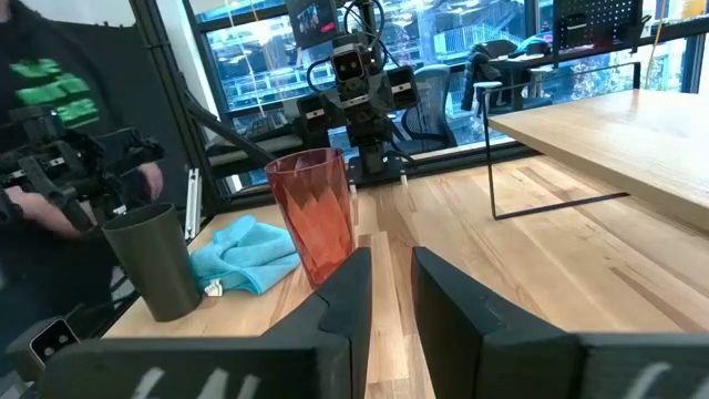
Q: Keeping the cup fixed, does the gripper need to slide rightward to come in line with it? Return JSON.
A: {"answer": false}
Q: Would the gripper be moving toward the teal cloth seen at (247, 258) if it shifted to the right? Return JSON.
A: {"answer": false}
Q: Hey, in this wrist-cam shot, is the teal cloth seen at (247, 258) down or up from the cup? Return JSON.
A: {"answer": "down"}
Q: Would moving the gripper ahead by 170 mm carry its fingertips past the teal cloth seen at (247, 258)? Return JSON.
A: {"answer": false}
